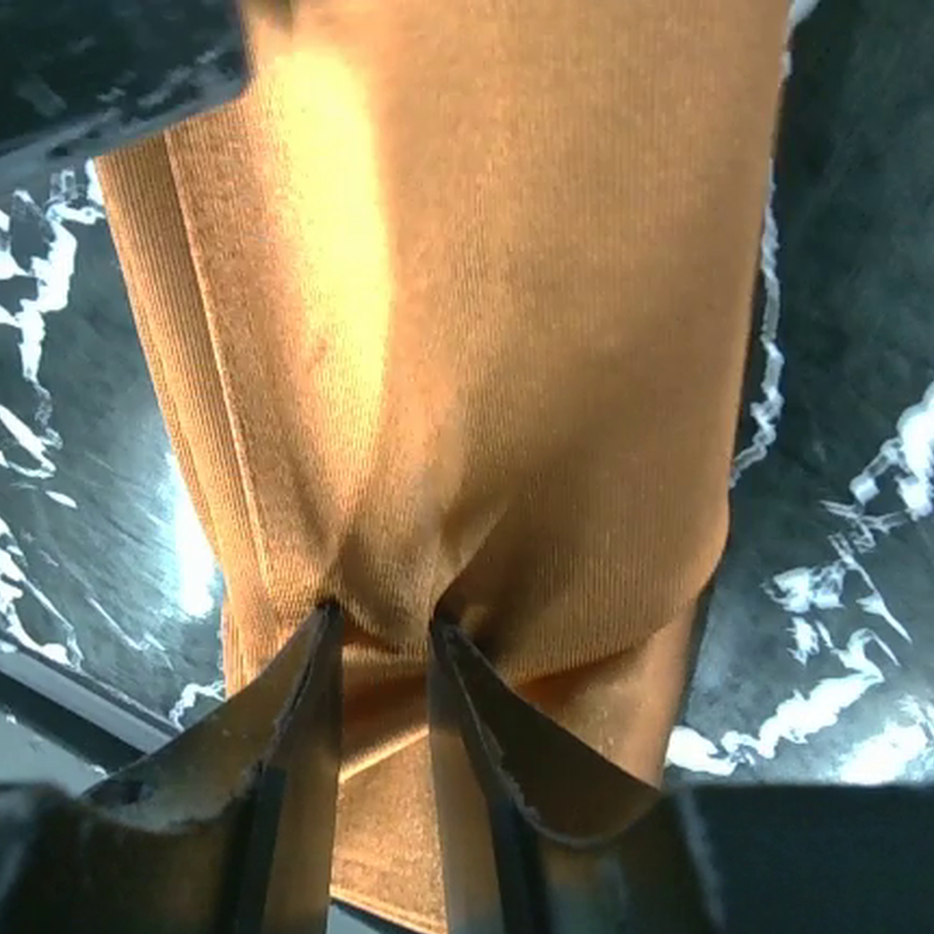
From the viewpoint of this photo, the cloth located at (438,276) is 10.0 centimetres away.
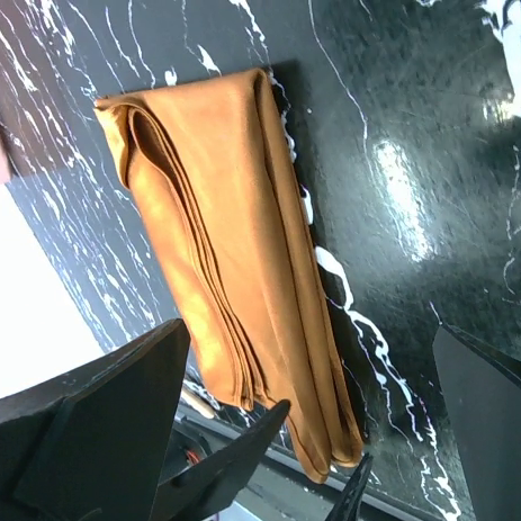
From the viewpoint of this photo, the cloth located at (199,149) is 23.4 centimetres away.
